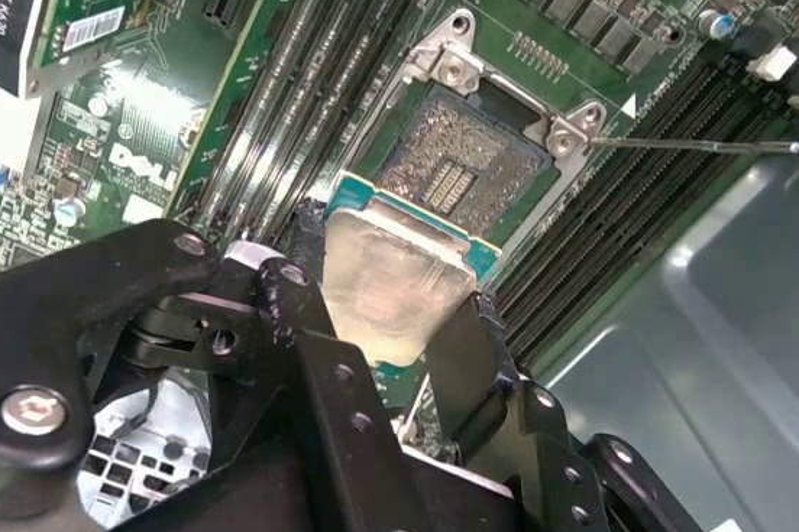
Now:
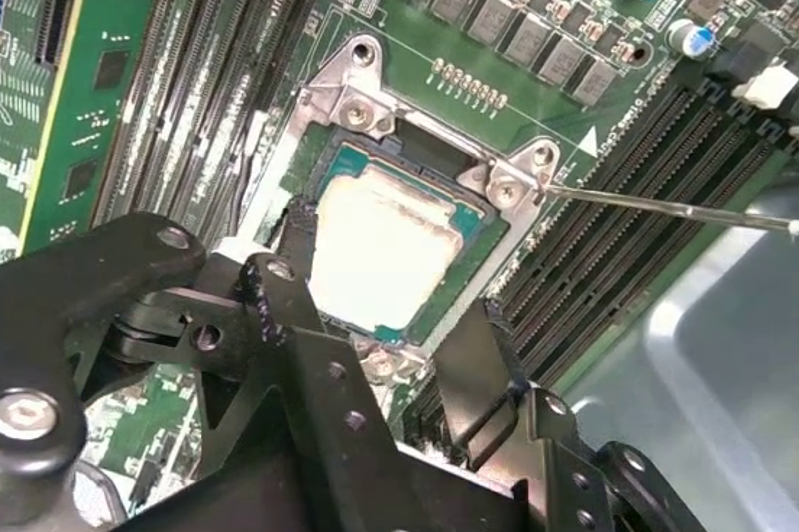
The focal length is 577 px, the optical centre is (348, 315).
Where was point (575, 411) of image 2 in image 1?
[600, 338]
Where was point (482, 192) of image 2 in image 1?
[542, 143]
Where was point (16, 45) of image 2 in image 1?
[184, 3]
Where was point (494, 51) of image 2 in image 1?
[562, 28]
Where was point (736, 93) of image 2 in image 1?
[749, 67]
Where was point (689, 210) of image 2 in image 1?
[715, 146]
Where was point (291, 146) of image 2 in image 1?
[394, 97]
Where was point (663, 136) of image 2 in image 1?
[688, 104]
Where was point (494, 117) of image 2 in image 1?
[557, 82]
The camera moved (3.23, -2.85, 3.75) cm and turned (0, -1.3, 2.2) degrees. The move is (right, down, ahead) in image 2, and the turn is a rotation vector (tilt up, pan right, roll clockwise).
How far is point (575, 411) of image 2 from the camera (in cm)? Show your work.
Same point in image 1: (600, 338)
Lens distortion: small
Corrected for the turn = (600, 338) rotated by (0, 1.3, -2.2) degrees = (616, 328)
Disparity in y = 328 - 411 = -83 px
Pixels from centre = 328 - 315 = 13 px
Depth = (focal length * move down - pixels from centre * move ahead) / disparity = (577 * (-2.85) - 13 * 3.75) / (-83) = (-1644.45 - 48.75) / (-83) = -1693.2 / (-83) = 20.4 cm
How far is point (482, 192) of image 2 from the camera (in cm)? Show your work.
Same point in image 1: (542, 143)
Lens distortion: small
Corrected for the turn = (542, 143) rotated by (0, 1.3, -2.2) degrees = (550, 134)
Disparity in x = 550 - 482 = 68 px
Pixels from centre = 550 - 348 = 202 px
Depth = (focal length * move right - pixels from centre * move ahead) / disparity = (577 * 3.23 - 202 * 3.75) / 68 = (1863.71 - 757.5) / 68 = 1106.21 / 68 = 16.3 cm
